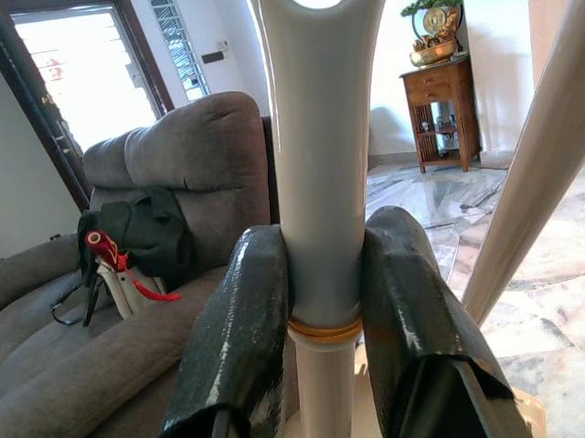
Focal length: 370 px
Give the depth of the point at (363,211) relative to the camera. 86 mm.
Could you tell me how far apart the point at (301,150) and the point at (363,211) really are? 22 mm.
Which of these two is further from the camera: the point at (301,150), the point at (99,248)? The point at (99,248).
